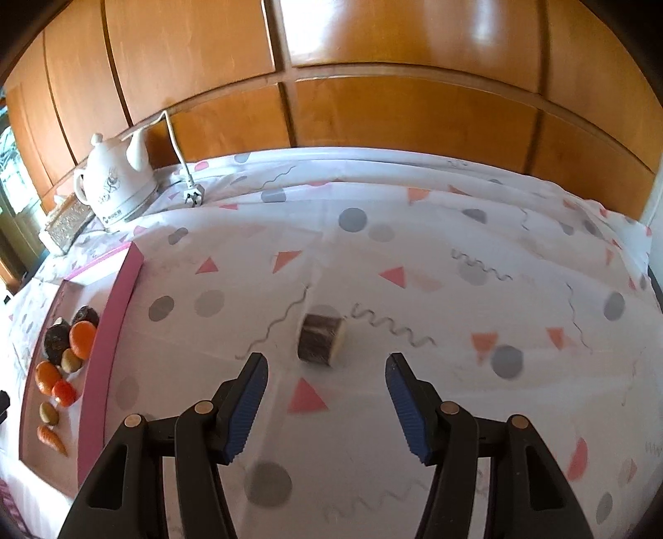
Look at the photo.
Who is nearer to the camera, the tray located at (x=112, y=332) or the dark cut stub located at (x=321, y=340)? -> The dark cut stub is the nearer one.
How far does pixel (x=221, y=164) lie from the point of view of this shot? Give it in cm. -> Roughly 38.2cm from the viewpoint.
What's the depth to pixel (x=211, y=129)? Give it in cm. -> It's about 35.7cm away.
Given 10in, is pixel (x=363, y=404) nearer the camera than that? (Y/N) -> Y
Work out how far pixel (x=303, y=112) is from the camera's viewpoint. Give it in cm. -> Depth: 32.0cm.
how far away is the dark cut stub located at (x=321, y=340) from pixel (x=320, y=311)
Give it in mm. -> Roughly 48mm in a straight line.
